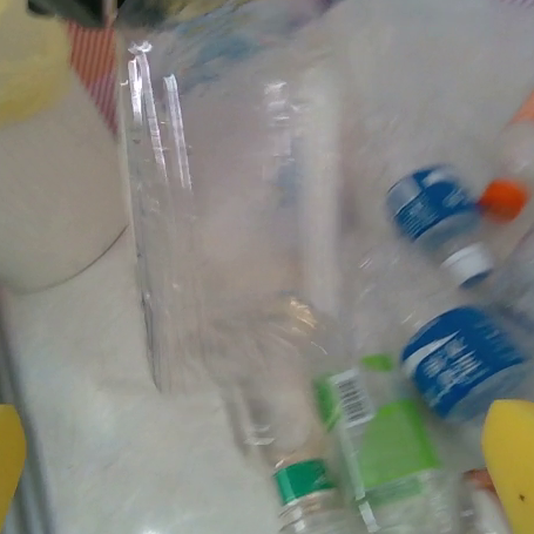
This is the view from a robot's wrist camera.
Q1. How far ahead of the fingertips is the white label at (358, 411), measured along the gripper's pointing direction? Measure in cm. Digits only.
A1. 13.5

Q2. Whether the white label at (358, 411) is to the gripper's right. (Y/N)
A2. Y.

